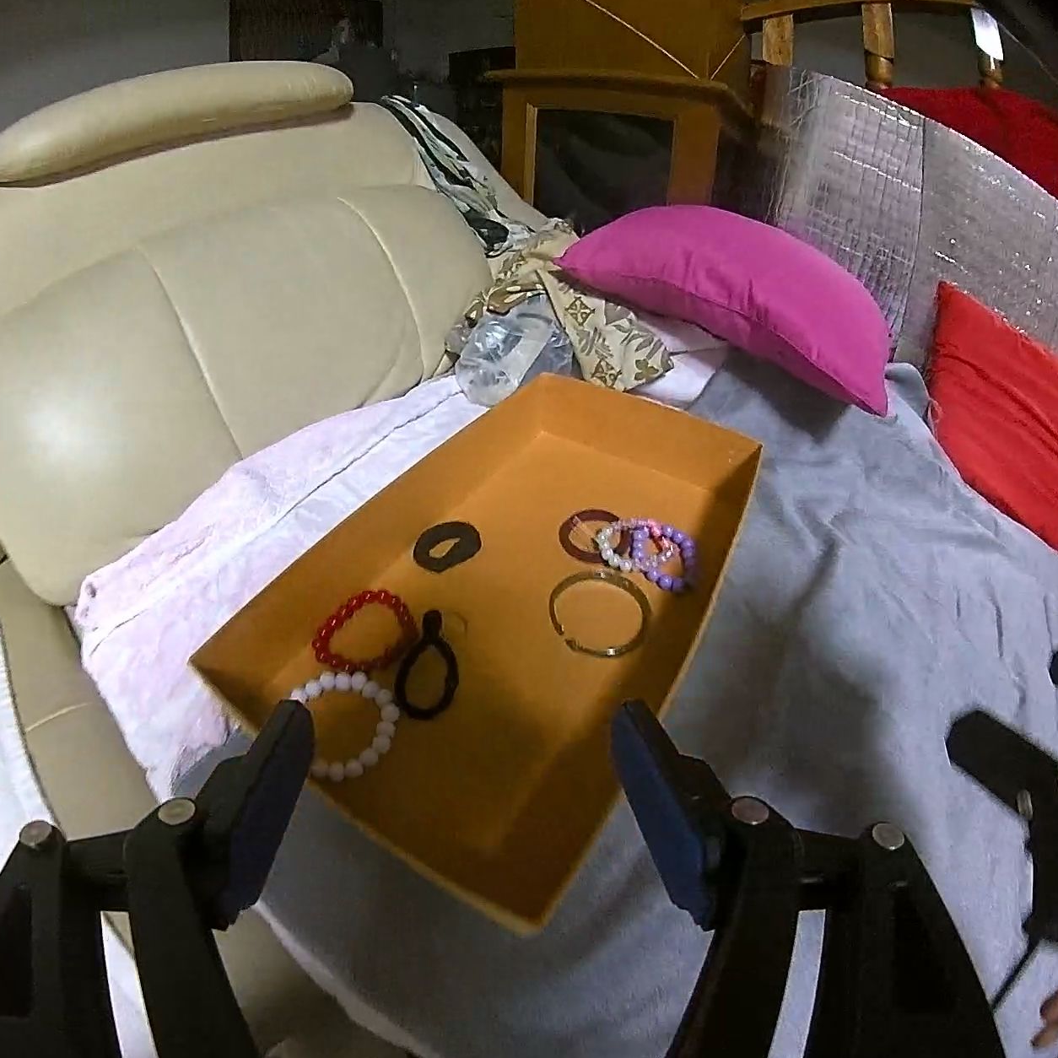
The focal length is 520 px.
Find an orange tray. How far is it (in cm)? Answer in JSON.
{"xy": [493, 796], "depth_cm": 23.2}
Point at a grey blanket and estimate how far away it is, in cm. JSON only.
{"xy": [882, 606], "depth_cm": 30.2}
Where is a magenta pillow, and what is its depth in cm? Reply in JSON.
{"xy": [733, 274], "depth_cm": 40.5}
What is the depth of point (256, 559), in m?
0.36
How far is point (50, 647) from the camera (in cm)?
33.7
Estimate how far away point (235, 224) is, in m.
0.40
